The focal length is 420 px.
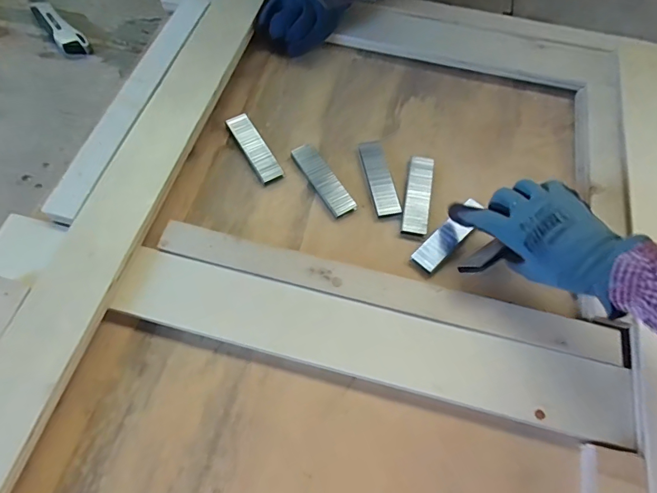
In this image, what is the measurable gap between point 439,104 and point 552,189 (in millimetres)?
222

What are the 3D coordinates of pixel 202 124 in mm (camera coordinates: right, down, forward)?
(-155, -149, 518)

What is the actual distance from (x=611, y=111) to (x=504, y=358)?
1.157ft

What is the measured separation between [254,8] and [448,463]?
609 mm

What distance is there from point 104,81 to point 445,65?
0.48 metres

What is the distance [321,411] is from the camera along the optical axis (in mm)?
383

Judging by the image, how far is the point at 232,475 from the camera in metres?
0.36

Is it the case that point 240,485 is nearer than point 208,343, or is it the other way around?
point 240,485

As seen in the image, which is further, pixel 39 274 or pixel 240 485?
pixel 39 274

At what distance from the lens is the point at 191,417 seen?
1.263 feet

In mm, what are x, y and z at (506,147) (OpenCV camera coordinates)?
(226, -125, 533)

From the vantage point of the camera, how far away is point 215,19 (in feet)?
1.92

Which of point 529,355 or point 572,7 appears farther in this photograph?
point 572,7

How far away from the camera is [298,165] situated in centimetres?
50.8

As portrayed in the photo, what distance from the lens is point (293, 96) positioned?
0.56m

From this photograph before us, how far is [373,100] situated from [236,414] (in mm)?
414

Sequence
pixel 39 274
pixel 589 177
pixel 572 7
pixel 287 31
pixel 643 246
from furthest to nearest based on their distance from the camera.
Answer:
pixel 572 7 → pixel 287 31 → pixel 589 177 → pixel 39 274 → pixel 643 246

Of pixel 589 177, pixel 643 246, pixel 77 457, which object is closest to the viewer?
pixel 643 246

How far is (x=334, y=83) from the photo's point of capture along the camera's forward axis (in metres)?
0.57

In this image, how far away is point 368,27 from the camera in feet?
1.98

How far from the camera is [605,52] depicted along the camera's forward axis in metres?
0.57

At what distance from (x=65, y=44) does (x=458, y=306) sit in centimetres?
63.9

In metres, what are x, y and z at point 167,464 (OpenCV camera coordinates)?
(-0.141, 0.190, 0.369)
